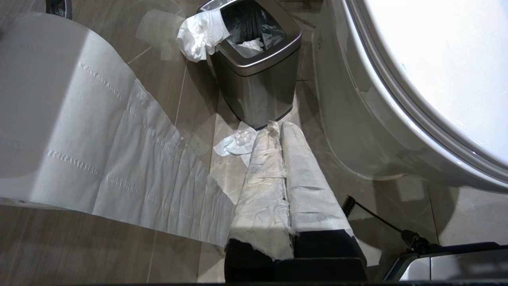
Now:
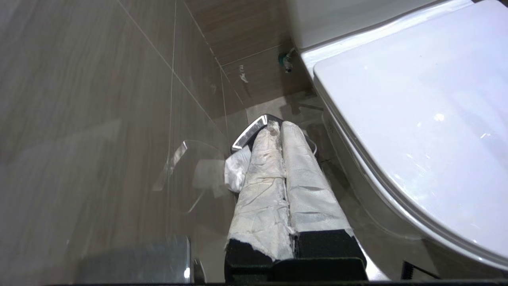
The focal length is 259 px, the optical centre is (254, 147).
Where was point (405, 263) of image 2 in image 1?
[348, 197]
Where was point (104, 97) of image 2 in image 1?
out of view
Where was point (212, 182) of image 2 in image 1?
[158, 19]
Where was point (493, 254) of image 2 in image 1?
[483, 156]
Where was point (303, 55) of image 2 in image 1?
out of view
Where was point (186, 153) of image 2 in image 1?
out of view
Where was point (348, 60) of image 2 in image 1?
out of view
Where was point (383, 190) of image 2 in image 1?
[371, 73]
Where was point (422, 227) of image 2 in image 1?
[405, 119]
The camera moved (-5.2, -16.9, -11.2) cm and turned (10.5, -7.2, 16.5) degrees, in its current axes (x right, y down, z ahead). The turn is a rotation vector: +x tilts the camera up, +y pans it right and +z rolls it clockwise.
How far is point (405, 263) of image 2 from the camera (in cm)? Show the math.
In image 1: (348, 197)
Lens distortion: small
With the camera's turn undone = (348, 197) rotated by (-10.5, 7.2, -16.5) degrees = (411, 215)
Disparity in y = 215 − 263 = -48 px
Pixels from centre = 215 − 147 = 68 px
Depth = (focal length × move down − pixels from centre × move ahead) ÷ disparity = (259 × (-16.9) − 68 × (-11.2)) ÷ (-48) = (-4377.1 − (-761.6)) ÷ (-48) = -3615.5 ÷ (-48) = 75.3 cm
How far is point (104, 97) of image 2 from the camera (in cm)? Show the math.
In image 1: out of view, so can't triangulate
Estimated depth ≈ 32.0 cm
